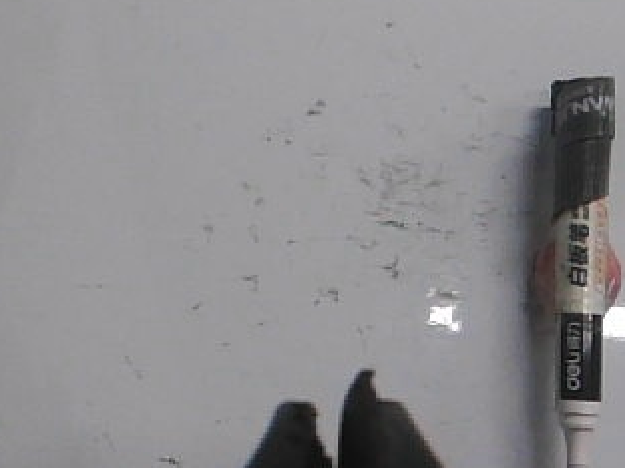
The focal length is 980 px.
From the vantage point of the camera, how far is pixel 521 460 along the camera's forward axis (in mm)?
349

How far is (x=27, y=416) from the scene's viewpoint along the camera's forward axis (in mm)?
363

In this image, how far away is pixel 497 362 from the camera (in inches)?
13.73

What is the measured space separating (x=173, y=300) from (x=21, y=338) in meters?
0.06

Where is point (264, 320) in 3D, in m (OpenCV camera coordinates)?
(-0.017, 0.031, 0.354)

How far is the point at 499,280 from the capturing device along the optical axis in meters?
0.35

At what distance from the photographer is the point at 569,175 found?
1.063ft

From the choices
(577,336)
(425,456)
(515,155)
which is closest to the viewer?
(425,456)

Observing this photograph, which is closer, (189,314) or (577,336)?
(577,336)

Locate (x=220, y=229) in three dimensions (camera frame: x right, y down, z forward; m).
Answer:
(-0.033, -0.001, 0.357)

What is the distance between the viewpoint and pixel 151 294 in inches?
14.07

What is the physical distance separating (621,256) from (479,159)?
62mm

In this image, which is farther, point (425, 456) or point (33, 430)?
point (33, 430)

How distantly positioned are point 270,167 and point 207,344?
68 mm

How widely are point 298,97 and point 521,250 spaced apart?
3.86 inches

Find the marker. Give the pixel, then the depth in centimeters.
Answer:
(579, 282), 31.8 centimeters

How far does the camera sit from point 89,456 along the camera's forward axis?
360 millimetres

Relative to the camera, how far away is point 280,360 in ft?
1.16
